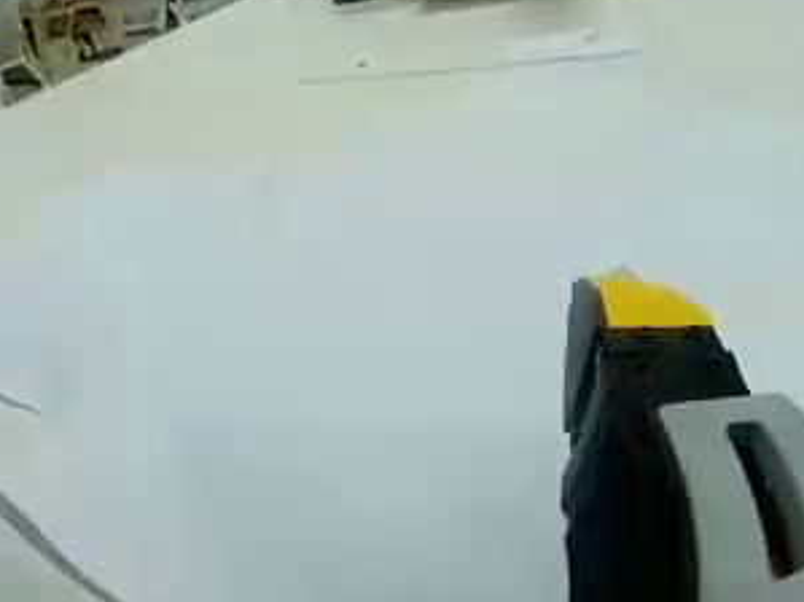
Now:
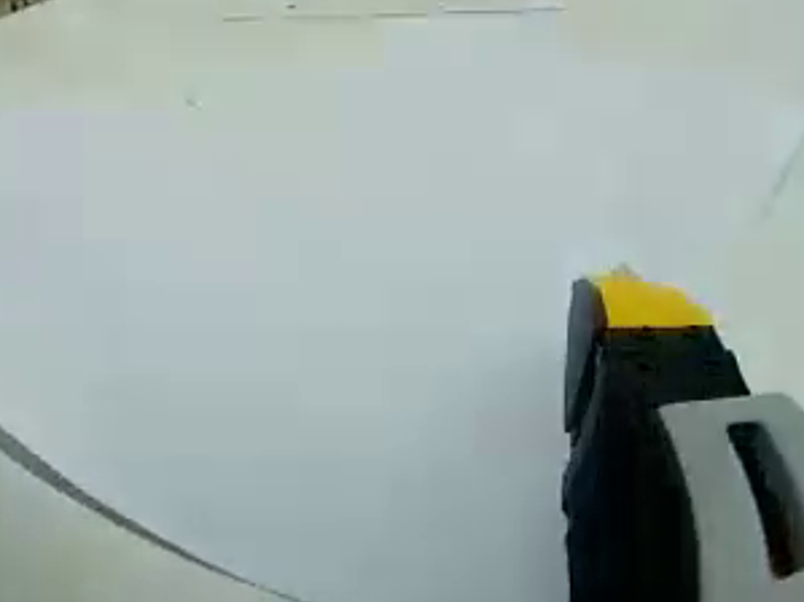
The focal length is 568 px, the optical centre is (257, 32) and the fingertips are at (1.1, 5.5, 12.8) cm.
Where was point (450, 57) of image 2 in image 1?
[528, 119]
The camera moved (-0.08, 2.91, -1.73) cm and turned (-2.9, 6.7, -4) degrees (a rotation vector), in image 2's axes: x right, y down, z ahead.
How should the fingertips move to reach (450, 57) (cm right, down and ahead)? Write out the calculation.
Match in image 1: (528, 119)
Lens distortion: too large to triangulate
Depth ≈ 33.2 cm
Right of the camera ≈ 11.8 cm
Down from the camera ≈ 1.5 cm
Offset = (right, down, depth) - fingertips = (11.8, 1.5, 33.2) - (1.1, 5.5, 12.8) = (10.7, -4.0, 20.4) cm
Is that point where the fingertips would close? no
